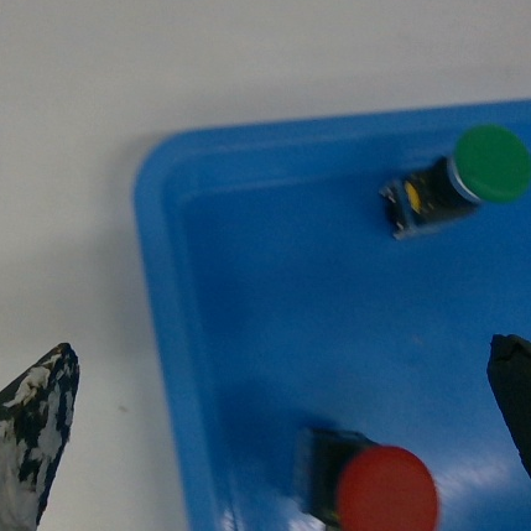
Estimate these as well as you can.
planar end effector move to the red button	right: 41 mm and down: 90 mm
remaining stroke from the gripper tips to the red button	32 mm
